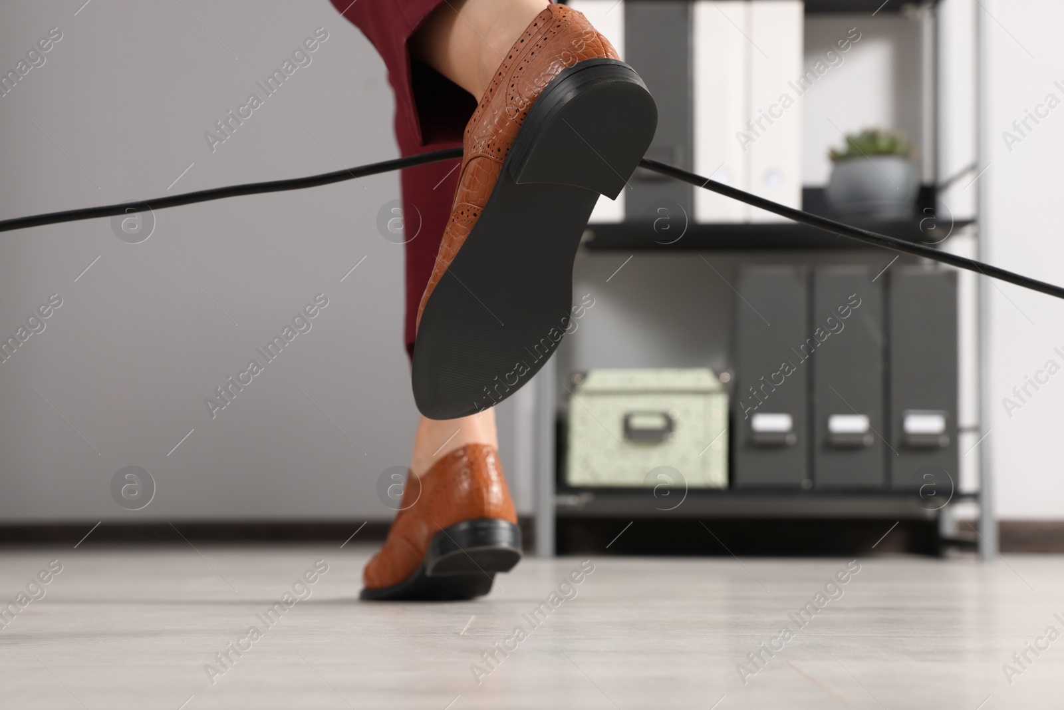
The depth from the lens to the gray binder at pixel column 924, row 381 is 173.8 cm.
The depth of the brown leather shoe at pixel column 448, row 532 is 116.2 cm.
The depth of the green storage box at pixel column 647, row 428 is 174.5 cm.
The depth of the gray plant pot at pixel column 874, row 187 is 178.8 cm.
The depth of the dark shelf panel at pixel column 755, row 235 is 185.2 cm.
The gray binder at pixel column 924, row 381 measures 8.9 cm across.
